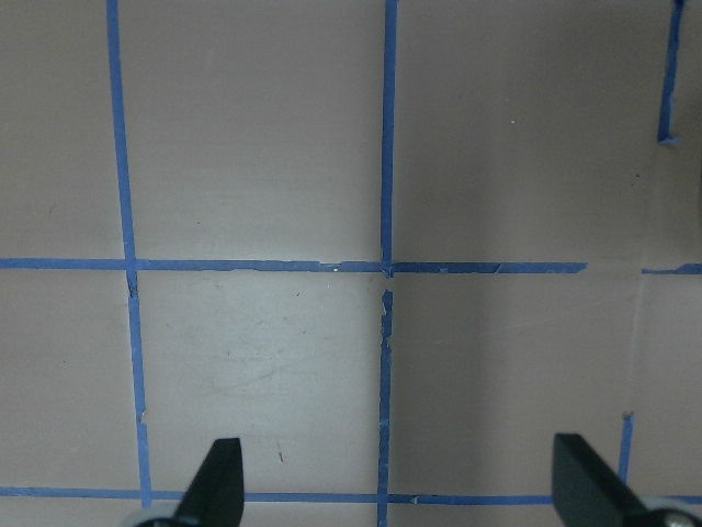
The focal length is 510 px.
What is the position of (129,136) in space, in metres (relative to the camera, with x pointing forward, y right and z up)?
(0.448, -0.197, 0.114)

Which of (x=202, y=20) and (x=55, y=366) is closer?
(x=202, y=20)

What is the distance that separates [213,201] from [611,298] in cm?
37.7

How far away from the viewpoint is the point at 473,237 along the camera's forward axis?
463mm

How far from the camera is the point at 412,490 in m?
0.510

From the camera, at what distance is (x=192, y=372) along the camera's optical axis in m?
0.488

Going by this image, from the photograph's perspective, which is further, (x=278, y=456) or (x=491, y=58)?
(x=278, y=456)

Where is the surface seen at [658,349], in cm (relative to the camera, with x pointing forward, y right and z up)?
(48.2, 28.9, -8.0)

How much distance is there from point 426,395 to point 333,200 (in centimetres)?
20.7

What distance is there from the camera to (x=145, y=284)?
0.473 metres

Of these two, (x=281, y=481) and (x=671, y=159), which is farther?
(x=281, y=481)

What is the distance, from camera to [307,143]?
44.8cm

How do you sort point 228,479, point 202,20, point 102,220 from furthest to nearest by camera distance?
point 102,220
point 202,20
point 228,479

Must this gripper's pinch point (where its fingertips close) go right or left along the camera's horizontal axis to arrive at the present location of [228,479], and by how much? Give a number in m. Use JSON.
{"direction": "left", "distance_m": 0.045}

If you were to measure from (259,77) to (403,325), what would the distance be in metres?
0.256

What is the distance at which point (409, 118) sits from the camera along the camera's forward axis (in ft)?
1.457

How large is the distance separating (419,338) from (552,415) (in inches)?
6.00

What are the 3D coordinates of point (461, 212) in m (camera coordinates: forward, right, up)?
(0.459, 0.097, 0.048)

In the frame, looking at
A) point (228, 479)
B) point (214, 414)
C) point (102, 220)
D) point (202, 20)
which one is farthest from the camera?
point (214, 414)

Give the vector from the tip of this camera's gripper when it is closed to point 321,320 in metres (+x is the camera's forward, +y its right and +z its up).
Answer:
(0.317, -0.042, 0.006)

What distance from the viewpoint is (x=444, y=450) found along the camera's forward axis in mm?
502

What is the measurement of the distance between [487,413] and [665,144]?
293mm

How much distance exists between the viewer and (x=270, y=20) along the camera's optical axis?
430mm

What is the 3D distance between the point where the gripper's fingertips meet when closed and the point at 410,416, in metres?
0.350

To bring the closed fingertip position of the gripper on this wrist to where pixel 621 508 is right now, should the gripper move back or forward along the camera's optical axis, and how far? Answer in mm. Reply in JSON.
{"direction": "back", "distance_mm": 51}

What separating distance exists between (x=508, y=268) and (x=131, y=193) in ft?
1.145

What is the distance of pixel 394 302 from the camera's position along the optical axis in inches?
18.68
